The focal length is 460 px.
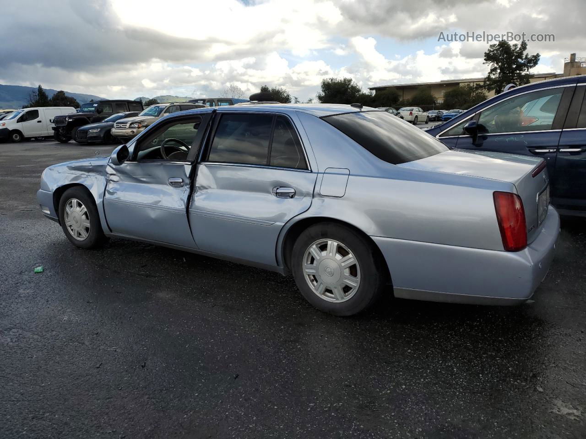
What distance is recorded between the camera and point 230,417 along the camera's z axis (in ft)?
7.64

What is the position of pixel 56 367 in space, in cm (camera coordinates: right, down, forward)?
(-145, 91, 282)

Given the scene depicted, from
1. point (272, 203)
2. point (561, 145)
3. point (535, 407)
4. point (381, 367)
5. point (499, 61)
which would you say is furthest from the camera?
point (499, 61)

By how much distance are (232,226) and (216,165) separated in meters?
0.54

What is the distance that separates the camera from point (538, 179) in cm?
320

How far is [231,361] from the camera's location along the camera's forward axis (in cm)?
284

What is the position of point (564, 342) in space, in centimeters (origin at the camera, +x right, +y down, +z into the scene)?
(172, 78, 292)

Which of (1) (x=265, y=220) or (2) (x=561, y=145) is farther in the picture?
(2) (x=561, y=145)

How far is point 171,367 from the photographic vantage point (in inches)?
110

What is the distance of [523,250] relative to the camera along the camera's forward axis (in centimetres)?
273

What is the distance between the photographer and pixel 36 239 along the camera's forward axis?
5555mm

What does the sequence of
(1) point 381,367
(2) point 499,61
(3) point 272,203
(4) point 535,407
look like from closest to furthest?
(4) point 535,407 < (1) point 381,367 < (3) point 272,203 < (2) point 499,61

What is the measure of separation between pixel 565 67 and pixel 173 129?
5777cm

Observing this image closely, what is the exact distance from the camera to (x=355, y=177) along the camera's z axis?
122 inches

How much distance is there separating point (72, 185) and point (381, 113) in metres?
3.29

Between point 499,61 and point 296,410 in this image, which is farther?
point 499,61

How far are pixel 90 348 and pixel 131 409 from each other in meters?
0.79

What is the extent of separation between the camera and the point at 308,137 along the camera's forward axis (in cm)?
339

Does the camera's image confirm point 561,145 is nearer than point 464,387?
No

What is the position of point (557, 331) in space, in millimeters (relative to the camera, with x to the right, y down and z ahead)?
(1757, 743, 3059)

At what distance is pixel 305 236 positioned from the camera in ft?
10.8

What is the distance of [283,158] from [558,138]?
3.20m

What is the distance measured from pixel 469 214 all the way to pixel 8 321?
3345 millimetres
